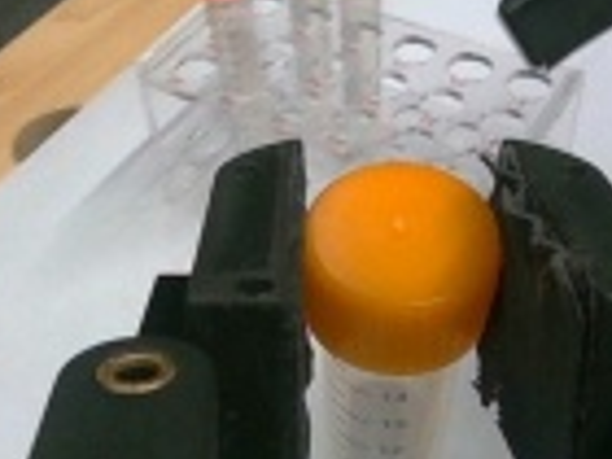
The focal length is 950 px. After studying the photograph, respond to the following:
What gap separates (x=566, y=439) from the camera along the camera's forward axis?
7.5 cm

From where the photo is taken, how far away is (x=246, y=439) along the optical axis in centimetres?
7.5

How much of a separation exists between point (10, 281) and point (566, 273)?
1.172 ft

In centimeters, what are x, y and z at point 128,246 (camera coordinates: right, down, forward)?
(-7.6, 0.7, 40.9)

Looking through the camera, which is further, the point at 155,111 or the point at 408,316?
the point at 155,111

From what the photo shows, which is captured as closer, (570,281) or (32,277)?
(570,281)

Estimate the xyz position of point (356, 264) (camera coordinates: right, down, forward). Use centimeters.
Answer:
(0.4, 0.3, 8.2)

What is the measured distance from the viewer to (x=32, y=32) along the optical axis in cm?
55.9

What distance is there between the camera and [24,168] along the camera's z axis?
448mm

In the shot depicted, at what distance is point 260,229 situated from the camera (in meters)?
0.082

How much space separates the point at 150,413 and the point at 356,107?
295mm

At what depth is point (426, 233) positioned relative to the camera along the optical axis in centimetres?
8.4

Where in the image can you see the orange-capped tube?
(391, 391)

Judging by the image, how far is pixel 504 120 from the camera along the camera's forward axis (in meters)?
0.345

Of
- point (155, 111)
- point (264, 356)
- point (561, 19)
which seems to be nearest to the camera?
point (264, 356)

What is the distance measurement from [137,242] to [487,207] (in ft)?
1.092

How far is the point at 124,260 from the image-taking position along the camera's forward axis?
0.404 metres
